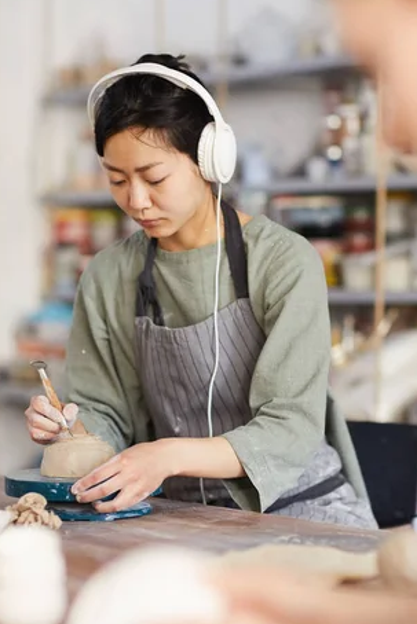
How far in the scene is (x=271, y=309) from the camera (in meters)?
2.20

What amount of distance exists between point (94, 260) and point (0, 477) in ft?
1.49

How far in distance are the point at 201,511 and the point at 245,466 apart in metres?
0.13

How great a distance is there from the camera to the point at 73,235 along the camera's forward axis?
5.13 metres

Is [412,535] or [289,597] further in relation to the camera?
[412,535]

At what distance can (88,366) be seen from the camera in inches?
94.3

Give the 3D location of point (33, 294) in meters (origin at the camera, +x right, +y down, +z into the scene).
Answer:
(-0.74, -0.07, 5.31)

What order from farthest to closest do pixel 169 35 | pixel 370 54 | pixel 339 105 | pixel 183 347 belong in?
pixel 169 35 → pixel 339 105 → pixel 183 347 → pixel 370 54

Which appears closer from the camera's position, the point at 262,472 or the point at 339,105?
the point at 262,472

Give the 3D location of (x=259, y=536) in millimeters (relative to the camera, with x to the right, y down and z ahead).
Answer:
(71, 313, 1724)

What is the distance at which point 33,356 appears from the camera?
508cm

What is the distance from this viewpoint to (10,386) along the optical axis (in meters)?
5.10

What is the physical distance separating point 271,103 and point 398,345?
125 cm

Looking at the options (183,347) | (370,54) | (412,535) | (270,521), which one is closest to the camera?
(370,54)

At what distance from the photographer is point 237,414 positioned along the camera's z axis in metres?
2.25

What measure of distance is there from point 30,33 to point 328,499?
3.51 meters

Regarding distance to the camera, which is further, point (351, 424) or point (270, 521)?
point (351, 424)

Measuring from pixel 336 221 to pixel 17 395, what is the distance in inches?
59.7

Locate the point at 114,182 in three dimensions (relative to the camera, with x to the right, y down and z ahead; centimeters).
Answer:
(-17, -23, 225)

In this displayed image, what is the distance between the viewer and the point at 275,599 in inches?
35.3

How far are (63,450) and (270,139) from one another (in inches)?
120

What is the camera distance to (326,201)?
4456 mm

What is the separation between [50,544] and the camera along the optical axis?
1.29 metres
